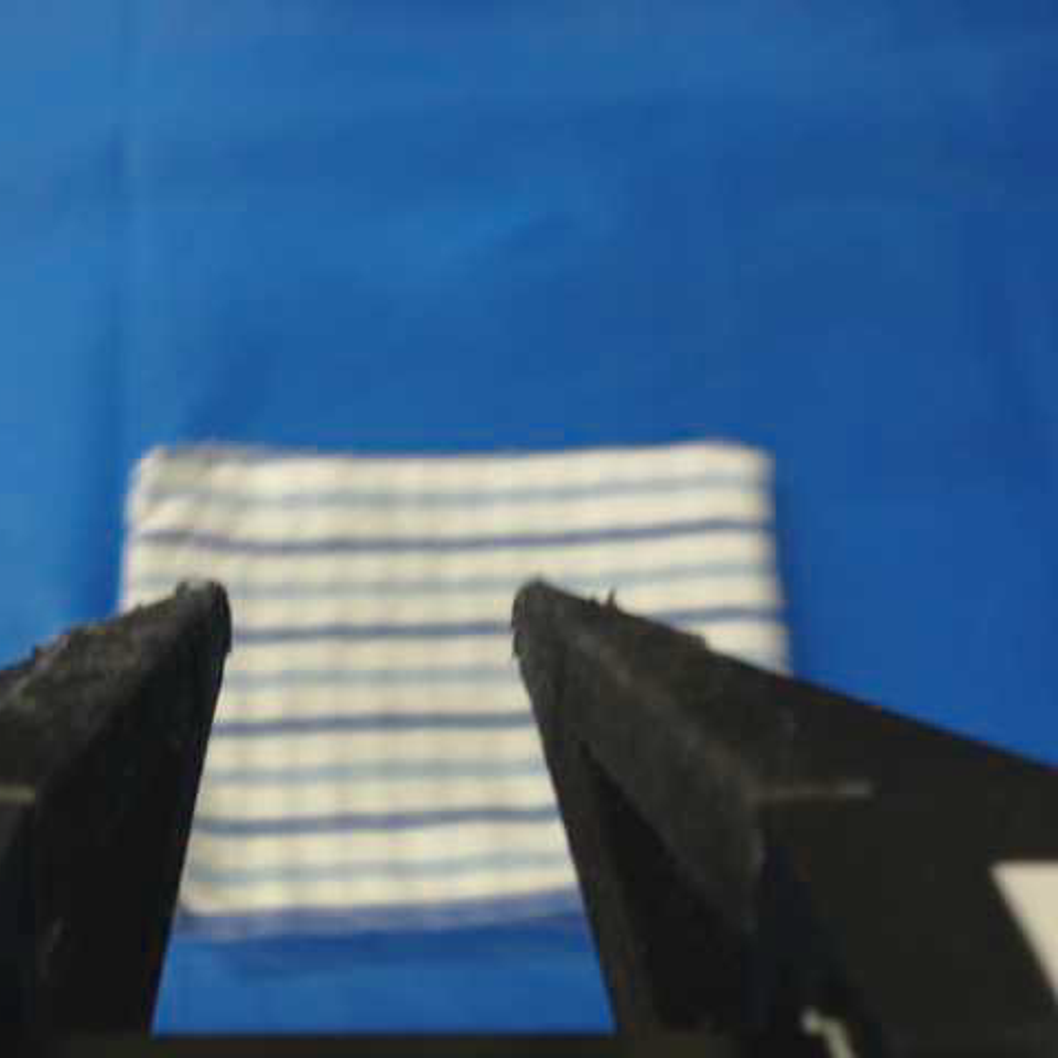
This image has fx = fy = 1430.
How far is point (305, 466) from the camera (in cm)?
41.1
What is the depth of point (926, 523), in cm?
40.9
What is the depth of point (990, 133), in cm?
47.6
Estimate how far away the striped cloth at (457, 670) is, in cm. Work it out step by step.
Real size ≈ 13.4 cm
Endpoints: (447, 454), (469, 927)
Size in pixels = √((469 − 447)² + (927 − 454)²) = 474 px
Depth = focal length × real size ÷ size in pixels = 1430 × 13.4 ÷ 474 = 40.4 cm
